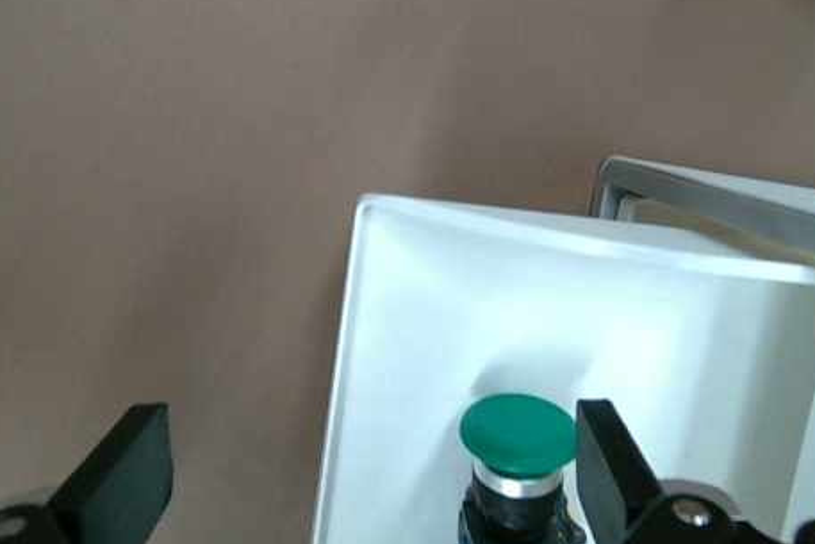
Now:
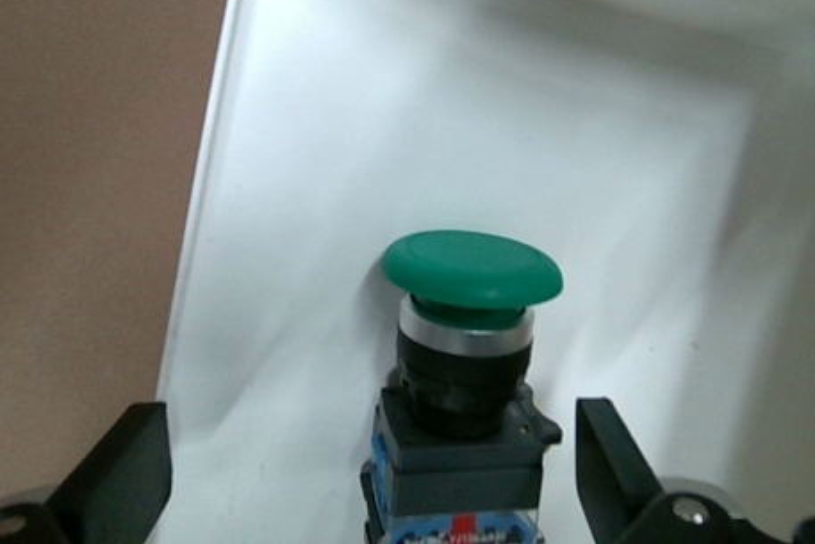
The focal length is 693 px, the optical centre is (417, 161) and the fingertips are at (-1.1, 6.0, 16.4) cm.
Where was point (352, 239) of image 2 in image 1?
[439, 404]
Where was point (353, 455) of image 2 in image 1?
[445, 542]
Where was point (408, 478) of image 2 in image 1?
out of view
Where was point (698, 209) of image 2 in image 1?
[683, 361]
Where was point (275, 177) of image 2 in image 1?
[385, 369]
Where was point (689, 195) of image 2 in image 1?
[676, 351]
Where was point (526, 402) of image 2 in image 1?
[562, 512]
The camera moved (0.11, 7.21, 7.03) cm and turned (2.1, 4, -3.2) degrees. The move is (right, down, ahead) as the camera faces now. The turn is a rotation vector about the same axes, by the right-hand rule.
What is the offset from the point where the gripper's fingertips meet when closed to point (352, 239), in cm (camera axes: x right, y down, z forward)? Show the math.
Match in image 1: (439, 404)
Lens distortion: small
Without the rotation = (439, 404) rotated by (-2.1, -4, 3.2) degrees = (376, 433)
Disparity in y = 433 - 239 = 194 px
Pixels from centre = 433 - 161 = 272 px
Depth = (focal length * move down - pixels from centre * move ahead) / disparity = (693 * 7.21 - 272 * 7.03) / 194 = (4996.53 - 1912.16) / 194 = 3084.37 / 194 = 15.9 cm
Right of the camera = (x - centre x) * depth / focal length = (352 - 417) * 15.9 / 693 = -1.5 cm
Down from the camera = (y - centre y) * depth / focal length = (239 - 161) * 15.9 / 693 = 1.8 cm
From the fingertips = (right, down, depth) - fingertips = (-1.5, 1.8, 15.9) - (-1.1, 6.0, 16.4) = (-0.4, -4.2, -0.5) cm
Between the fingers? no
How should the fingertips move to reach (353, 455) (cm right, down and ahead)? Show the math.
Match in image 1: (445, 542)
Lens distortion: small
Without the rotation = (445, 542) rotated by (-2.1, -4, 3.2) degrees = (374, 576)
Disparity in y = 576 - 455 = 121 px
Pixels from centre = 576 - 161 = 415 px
Depth = (focal length * move down - pixels from centre * move ahead) / disparity = (693 * 7.21 - 415 * 7.03) / 121 = (4996.53 - 2917.45) / 121 = 2079.08 / 121 = 17.2 cm
Right of the camera = (x - centre x) * depth / focal length = (353 - 417) * 17.2 / 693 = -1.6 cm
Down from the camera = (y - centre y) * depth / focal length = (455 - 161) * 17.2 / 693 = 7.3 cm
From the fingertips = (right, down, depth) - fingertips = (-1.6, 7.3, 17.2) - (-1.1, 6.0, 16.4) = (-0.5, 1.3, 0.8) cm
Between the fingers? maybe
